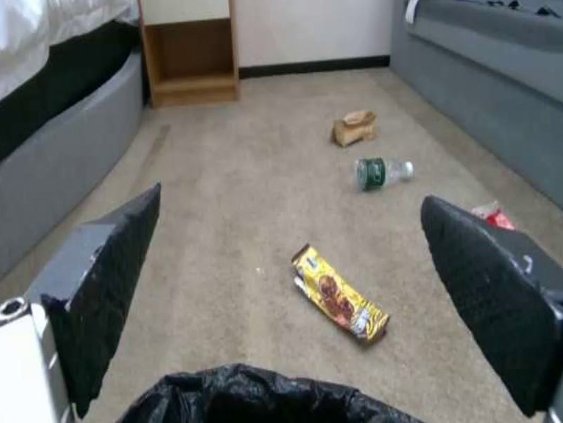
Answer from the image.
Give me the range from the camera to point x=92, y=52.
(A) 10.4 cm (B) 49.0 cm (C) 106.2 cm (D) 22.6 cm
(C)
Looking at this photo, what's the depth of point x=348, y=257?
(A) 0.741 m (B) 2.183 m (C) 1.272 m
(A)
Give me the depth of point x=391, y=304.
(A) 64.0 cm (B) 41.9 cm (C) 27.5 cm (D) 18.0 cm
(A)
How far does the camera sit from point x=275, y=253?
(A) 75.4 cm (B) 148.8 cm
(A)
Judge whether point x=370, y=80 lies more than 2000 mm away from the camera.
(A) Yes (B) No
(B)
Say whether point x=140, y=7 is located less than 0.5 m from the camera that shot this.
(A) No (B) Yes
(A)
